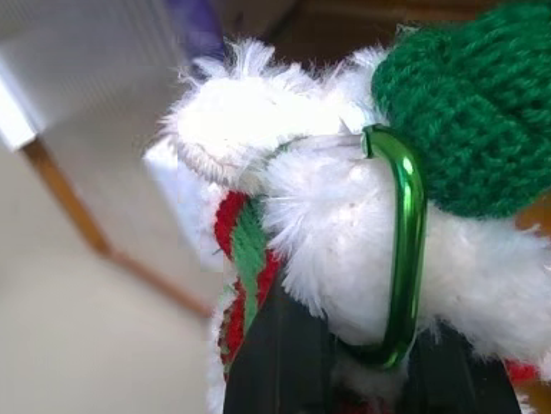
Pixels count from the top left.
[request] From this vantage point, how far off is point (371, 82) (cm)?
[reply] Maybe 9.0 cm.
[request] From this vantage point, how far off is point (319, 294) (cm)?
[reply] Maybe 7.8 cm.
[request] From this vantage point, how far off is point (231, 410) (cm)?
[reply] Maybe 6.9 cm.
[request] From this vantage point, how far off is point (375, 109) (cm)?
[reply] Maybe 8.7 cm.
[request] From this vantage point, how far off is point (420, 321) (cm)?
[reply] Maybe 7.7 cm.
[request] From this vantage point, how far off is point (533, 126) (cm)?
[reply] Maybe 7.1 cm.
